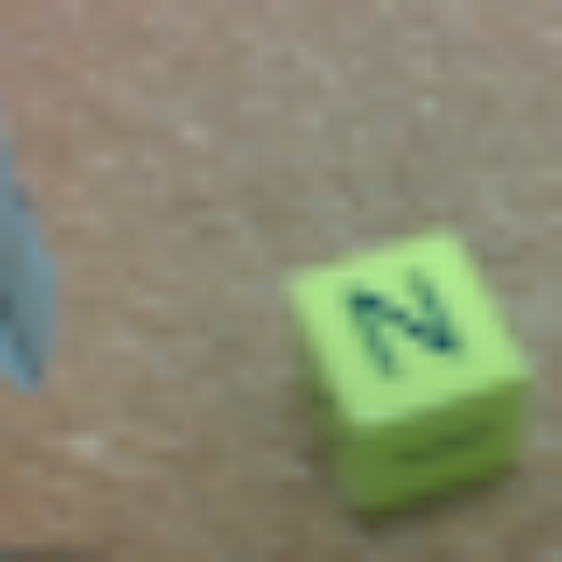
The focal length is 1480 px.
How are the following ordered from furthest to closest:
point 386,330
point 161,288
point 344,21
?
1. point 344,21
2. point 161,288
3. point 386,330

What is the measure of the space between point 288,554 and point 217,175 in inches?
3.59

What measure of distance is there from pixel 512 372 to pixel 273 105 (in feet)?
0.352

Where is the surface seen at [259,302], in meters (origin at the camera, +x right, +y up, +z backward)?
(-0.004, -0.004, -0.312)

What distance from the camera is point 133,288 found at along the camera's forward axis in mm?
314

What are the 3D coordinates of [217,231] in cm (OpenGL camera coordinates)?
(-1.4, 1.1, -32.2)

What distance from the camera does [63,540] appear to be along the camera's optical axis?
0.284m

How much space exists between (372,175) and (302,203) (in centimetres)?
1.8

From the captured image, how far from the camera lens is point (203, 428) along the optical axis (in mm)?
296

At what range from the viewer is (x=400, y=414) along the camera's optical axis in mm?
258

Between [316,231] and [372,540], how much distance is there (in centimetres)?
7.3

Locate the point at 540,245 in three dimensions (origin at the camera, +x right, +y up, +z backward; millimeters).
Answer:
(57, 8, -320)

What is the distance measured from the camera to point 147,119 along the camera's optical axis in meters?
0.339

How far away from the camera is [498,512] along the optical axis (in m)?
0.286

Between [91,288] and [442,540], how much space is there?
9.1cm

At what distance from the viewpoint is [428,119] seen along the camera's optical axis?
33.9cm

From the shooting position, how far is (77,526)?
0.286 metres

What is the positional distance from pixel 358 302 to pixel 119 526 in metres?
0.064

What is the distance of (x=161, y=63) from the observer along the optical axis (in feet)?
1.144

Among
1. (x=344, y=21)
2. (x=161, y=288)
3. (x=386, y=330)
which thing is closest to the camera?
(x=386, y=330)

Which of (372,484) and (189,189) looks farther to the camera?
(189,189)

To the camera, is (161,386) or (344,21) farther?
(344,21)

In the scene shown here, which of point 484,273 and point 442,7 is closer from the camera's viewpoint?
point 484,273
